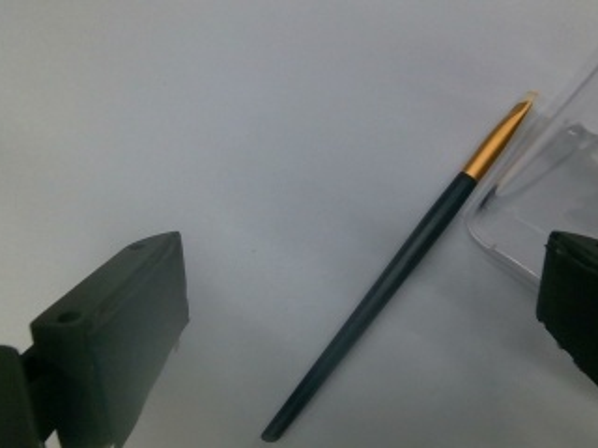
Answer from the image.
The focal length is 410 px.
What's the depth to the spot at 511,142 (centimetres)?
It's 14.0 centimetres away.
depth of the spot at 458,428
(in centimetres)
Maybe 12.1 centimetres.
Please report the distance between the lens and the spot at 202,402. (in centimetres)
The camera is 13.6 centimetres from the spot at 202,402.
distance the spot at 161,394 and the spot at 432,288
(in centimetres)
Best guess: 9.7 centimetres.
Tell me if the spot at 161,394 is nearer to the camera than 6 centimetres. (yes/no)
no
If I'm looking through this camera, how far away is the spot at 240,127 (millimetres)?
Depth: 160 millimetres.
